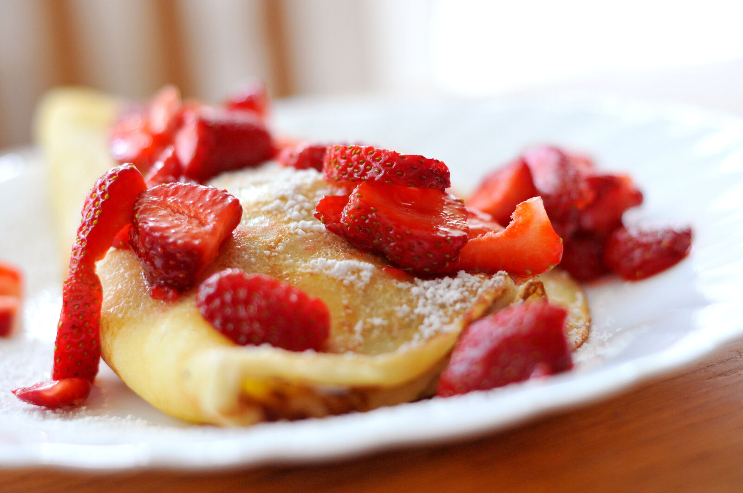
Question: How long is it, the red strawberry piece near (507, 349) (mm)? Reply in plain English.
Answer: About 27 mm.

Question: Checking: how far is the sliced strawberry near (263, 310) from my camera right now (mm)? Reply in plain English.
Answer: Close to 199 mm.

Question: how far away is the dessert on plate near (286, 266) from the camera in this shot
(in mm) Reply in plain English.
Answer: 220 mm or so.

